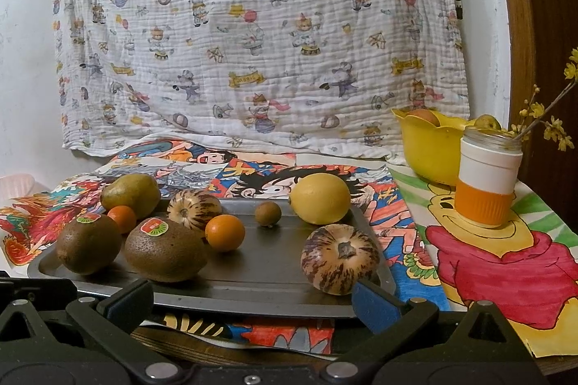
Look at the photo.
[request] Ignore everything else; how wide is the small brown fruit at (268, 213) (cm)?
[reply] Roughly 2.8 centimeters.
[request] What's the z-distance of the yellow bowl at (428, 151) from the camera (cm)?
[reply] Roughly 38.8 centimeters.
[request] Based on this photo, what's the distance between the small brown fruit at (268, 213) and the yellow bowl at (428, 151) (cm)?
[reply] Roughly 26.4 centimeters.
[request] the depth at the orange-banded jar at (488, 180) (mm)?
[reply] Roughly 267 millimeters.
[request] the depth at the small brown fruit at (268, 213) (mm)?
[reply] Roughly 318 millimeters.
